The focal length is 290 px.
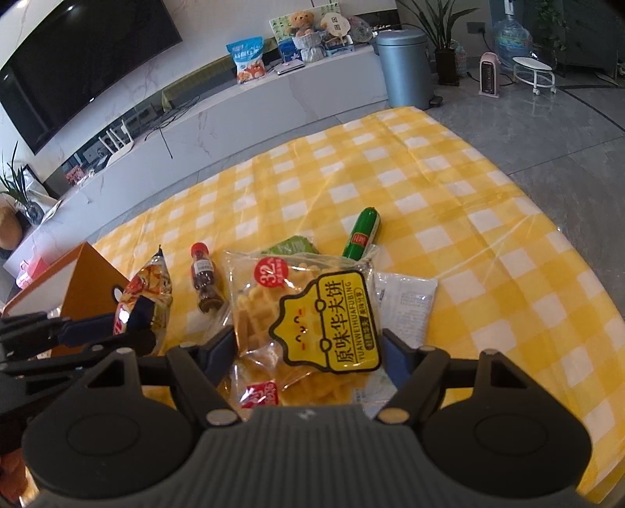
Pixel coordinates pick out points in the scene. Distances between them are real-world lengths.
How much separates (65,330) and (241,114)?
56.02 inches

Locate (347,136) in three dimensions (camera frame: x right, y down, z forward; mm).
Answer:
(63, -204, 439)

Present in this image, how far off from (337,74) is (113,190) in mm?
1400

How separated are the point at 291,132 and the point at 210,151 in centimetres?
43.8

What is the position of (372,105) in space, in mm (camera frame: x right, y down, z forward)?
(347, -849, 1384)

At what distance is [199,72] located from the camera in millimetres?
1296

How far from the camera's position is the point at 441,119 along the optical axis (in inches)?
44.87

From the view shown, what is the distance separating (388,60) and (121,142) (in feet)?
5.007

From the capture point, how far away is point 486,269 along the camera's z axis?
232 mm

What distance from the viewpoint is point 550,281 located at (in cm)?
19.9

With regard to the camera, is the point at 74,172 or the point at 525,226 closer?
the point at 525,226

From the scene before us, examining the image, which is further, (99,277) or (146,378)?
(99,277)

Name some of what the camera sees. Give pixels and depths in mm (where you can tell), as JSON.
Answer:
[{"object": "waffle packet", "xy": [308, 312]}, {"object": "white sachet", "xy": [406, 301], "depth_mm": 232}]

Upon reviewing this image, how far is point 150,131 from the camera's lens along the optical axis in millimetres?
1368

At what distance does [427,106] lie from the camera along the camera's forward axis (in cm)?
122.9

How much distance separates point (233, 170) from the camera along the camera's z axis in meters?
0.482

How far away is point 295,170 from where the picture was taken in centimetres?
41.8

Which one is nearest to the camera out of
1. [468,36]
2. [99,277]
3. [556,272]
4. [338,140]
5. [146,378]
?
[146,378]
